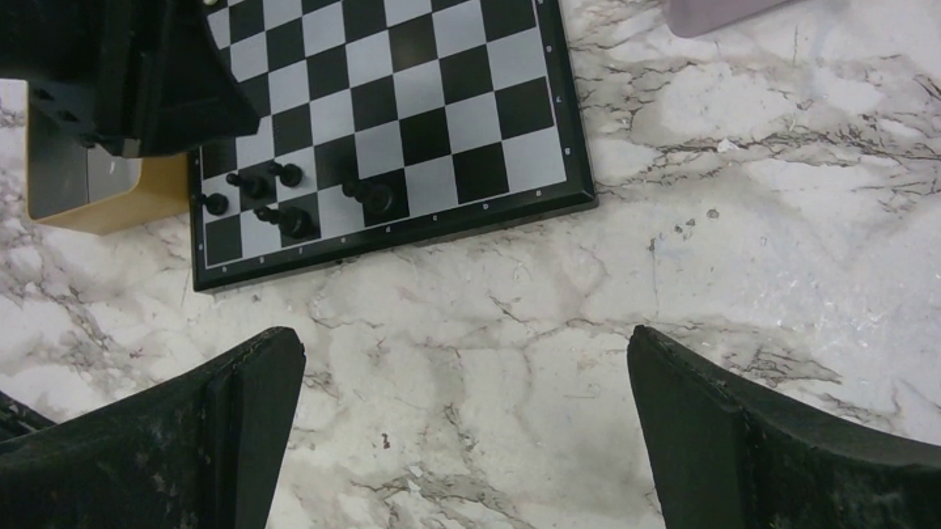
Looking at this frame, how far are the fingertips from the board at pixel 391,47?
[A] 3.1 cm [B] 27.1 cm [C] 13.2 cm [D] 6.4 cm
[B] 27.1 cm
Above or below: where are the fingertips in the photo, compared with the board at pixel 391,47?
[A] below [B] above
[A] below
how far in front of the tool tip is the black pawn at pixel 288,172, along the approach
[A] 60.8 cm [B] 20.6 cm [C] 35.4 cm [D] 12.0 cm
[B] 20.6 cm
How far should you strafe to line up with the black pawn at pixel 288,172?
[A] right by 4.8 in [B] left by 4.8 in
[B] left by 4.8 in
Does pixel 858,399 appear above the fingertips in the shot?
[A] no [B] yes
[A] no
